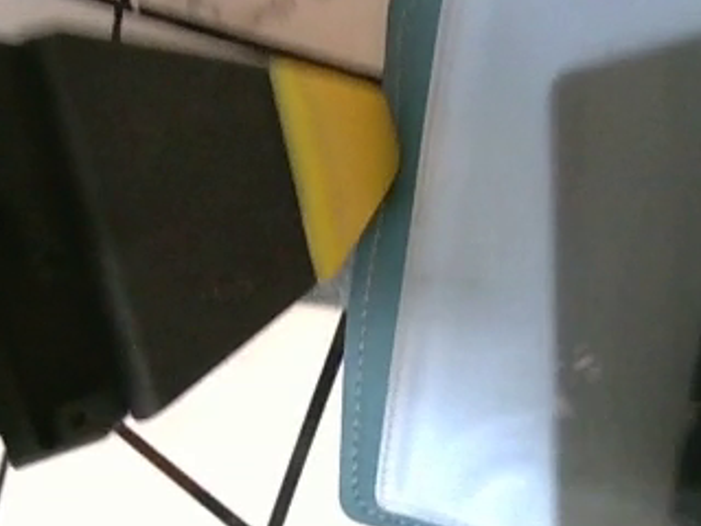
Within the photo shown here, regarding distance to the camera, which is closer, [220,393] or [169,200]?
[169,200]

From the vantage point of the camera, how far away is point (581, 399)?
0.453ft

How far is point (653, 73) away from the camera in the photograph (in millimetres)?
134

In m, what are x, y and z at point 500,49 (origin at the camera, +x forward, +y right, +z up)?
(0.153, 0.025, 0.036)

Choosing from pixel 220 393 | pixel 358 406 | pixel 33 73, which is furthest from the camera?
pixel 220 393

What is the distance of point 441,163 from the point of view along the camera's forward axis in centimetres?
16.0

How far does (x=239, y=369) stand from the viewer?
193mm

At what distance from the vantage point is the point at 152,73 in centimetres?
12.5

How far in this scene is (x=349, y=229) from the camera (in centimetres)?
14.7

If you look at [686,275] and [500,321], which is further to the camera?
[500,321]

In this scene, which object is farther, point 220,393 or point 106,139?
point 220,393

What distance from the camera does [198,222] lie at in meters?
0.130

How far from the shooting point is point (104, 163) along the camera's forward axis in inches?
4.84

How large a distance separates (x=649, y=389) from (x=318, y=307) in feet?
0.237

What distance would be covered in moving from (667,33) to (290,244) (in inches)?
2.54

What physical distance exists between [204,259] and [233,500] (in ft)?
0.267

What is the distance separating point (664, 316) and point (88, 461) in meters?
0.157

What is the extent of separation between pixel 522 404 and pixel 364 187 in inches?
1.81

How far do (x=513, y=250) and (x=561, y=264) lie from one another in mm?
10

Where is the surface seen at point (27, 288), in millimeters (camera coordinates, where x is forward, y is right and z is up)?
(125, -48, -4)

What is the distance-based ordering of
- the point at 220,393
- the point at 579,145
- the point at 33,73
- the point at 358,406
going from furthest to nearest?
1. the point at 220,393
2. the point at 358,406
3. the point at 579,145
4. the point at 33,73

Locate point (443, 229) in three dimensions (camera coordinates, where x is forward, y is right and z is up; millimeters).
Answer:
(159, 17, 6)

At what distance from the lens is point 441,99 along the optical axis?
0.527 feet
